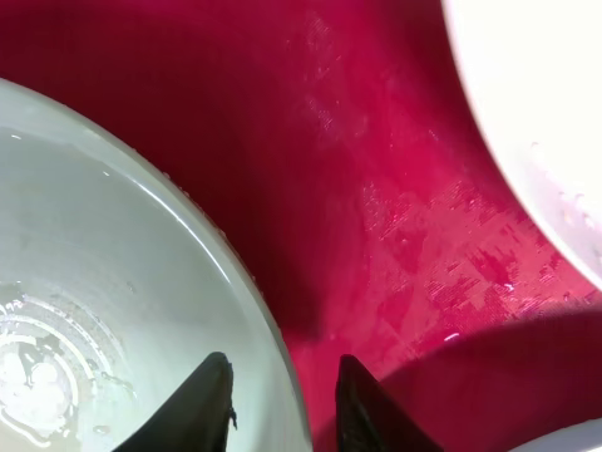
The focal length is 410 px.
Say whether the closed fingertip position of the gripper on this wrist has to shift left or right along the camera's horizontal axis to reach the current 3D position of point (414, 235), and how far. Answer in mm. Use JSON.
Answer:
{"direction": "right", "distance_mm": 33}

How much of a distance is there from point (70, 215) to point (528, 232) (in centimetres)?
11.5

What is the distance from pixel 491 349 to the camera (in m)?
0.10

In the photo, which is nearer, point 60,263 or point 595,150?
point 595,150

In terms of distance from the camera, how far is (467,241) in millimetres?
99

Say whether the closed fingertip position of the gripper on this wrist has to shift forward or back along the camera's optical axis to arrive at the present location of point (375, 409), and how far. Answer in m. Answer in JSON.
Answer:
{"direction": "back", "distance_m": 0.027}

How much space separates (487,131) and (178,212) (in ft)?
0.24

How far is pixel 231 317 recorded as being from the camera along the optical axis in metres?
0.11

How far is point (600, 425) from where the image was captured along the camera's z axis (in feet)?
0.34

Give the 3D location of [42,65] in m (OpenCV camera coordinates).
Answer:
(-0.068, -0.042, 0.102)

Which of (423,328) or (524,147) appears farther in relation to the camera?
(423,328)

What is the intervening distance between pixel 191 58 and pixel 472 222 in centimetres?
7.8

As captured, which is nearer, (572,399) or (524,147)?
(524,147)

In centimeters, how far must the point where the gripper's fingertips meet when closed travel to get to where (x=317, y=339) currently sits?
1.9

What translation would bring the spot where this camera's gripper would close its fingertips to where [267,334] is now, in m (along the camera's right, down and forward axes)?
(-0.004, -0.006, 0.012)

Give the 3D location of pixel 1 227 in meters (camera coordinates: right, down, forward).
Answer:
(-0.085, 0.001, 0.110)

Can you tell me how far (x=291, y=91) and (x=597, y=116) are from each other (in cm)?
6.4

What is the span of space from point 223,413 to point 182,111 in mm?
74

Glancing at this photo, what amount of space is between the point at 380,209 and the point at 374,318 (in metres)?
0.03

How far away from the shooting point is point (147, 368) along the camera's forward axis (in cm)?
11.6

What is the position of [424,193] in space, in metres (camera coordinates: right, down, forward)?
(0.029, -0.008, 0.097)

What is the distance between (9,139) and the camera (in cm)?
10.3

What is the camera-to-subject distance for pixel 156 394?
11.8 cm

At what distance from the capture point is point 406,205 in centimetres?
9.8

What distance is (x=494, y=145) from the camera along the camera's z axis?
3.03 inches
